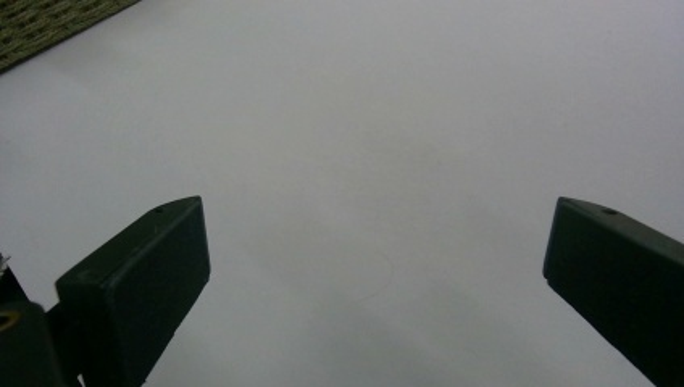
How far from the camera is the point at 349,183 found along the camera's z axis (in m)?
0.221

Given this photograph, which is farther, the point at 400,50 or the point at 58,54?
the point at 58,54

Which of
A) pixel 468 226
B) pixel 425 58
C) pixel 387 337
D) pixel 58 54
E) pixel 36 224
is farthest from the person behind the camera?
pixel 58 54

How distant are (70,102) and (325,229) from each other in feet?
0.816

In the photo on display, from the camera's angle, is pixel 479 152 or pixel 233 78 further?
pixel 233 78

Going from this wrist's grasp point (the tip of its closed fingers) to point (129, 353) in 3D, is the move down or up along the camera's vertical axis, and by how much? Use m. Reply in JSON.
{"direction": "down", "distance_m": 0.022}

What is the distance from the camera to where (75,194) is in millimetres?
234

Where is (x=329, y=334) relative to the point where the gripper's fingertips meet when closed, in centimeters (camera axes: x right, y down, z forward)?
(-1.4, 6.3, 6.0)

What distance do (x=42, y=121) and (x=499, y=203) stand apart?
13.51 inches

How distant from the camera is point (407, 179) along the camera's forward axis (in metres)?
0.219

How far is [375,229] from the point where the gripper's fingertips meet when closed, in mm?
91

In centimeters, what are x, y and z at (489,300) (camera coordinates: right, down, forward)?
(7.4, 5.4, 17.5)

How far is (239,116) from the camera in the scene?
0.860 ft

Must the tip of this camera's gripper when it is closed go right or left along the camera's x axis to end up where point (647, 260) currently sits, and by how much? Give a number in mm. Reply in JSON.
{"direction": "right", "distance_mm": 50}

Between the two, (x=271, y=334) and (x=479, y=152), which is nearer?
(x=271, y=334)

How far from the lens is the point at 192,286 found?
0.086 meters

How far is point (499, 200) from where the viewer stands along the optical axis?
0.206 m

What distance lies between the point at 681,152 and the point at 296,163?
0.241 m

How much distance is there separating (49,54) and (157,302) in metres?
0.381

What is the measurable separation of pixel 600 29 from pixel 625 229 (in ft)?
0.985

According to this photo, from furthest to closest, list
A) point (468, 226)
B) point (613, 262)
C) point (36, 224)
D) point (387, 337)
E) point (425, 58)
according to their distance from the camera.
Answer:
point (425, 58)
point (36, 224)
point (468, 226)
point (387, 337)
point (613, 262)

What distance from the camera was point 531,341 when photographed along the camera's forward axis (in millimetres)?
163

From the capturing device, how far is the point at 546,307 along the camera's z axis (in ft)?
0.562

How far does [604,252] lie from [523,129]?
7.11 inches

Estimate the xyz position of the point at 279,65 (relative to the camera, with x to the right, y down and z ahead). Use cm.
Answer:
(-5.1, -10.7, 29.2)

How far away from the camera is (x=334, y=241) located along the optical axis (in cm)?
20.0

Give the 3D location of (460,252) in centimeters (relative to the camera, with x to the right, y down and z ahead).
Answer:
(6.5, 3.2, 19.0)
